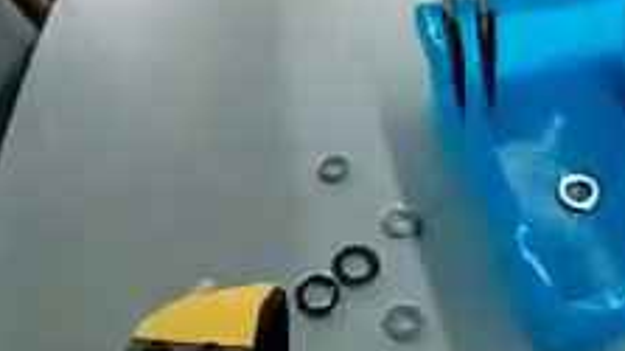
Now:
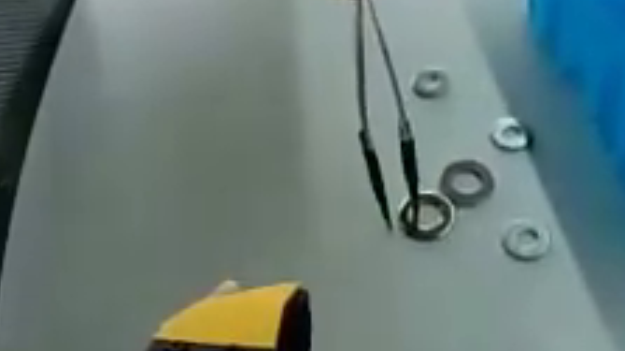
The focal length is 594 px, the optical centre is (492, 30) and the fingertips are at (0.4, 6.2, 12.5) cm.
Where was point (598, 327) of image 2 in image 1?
out of view
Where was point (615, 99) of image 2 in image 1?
[494, 193]
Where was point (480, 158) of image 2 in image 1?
[370, 243]
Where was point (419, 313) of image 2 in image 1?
out of view
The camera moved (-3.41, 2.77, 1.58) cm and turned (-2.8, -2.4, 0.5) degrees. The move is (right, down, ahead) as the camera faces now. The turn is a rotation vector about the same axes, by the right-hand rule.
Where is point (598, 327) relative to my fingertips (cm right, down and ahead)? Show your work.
Same point in image 1: out of view, so can't triangulate
Depth ≈ 16.4 cm
Right of the camera ≈ 3.3 cm
Down from the camera ≈ 9.1 cm
From the fingertips = (right, down, depth) - fingertips = (3.3, 9.1, 16.4) - (0.4, 6.2, 12.5) = (2.9, 2.9, 3.9) cm
Is that point where the fingertips would close? no
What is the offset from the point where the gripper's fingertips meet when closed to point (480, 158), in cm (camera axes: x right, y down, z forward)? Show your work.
Same point in image 1: (370, 243)
Lens distortion: too large to triangulate
Depth ≈ 21.7 cm
Right of the camera = (x - centre x) * depth / focal length = (480 - 492) * 21.7 / 594 = -0.4 cm
Down from the camera = (y - centre y) * depth / focal length = (158 - 30) * 21.7 / 594 = 4.7 cm
From the fingertips = (right, down, depth) - fingertips = (-0.4, 4.7, 21.7) - (0.4, 6.2, 12.5) = (-0.8, -1.5, 9.2) cm
Is that point where the fingertips would close? no
